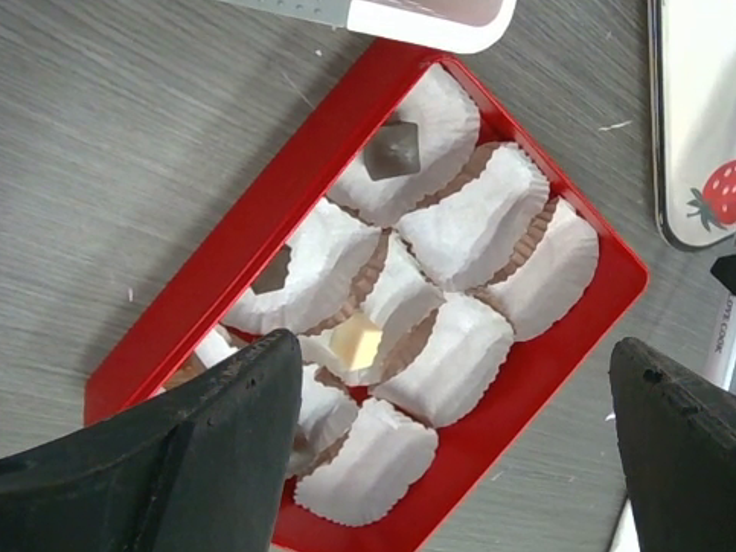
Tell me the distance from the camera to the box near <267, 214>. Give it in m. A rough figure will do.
0.31m
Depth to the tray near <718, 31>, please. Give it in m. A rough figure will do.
0.38m
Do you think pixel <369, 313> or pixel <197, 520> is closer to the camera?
Pixel <197, 520>
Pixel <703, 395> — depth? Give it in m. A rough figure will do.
0.10m
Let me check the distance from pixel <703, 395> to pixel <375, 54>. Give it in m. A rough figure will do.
0.25m
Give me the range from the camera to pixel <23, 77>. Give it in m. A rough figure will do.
0.29m
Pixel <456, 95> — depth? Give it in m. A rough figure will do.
0.33m
